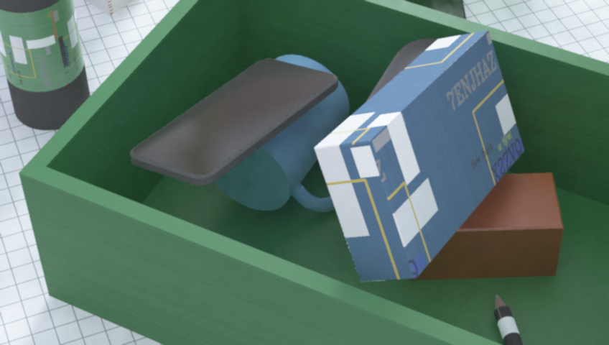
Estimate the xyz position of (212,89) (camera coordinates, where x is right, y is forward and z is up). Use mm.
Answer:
(-70, 1022, 63)

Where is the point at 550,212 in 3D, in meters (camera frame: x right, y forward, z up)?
(0.163, 0.895, -0.026)

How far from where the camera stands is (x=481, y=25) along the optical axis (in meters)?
0.928

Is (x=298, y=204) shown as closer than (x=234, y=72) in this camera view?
Yes

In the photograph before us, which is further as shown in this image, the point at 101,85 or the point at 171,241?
the point at 101,85

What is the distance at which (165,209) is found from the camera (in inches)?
38.32

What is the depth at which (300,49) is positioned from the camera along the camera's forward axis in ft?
3.328

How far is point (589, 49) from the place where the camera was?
3.579 feet

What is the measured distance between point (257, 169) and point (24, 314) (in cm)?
18.5

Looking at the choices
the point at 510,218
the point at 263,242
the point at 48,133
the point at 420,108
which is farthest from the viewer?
the point at 48,133

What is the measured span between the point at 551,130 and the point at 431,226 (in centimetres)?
19.0

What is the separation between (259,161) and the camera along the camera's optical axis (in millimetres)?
913

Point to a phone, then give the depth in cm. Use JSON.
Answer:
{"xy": [233, 121], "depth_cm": 88.5}

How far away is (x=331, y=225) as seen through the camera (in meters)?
0.959

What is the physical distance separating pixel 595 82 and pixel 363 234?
0.725 feet

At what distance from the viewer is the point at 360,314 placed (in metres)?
0.762

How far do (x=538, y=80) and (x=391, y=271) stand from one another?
8.44 inches

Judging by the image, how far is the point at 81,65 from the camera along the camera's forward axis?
102.3 cm
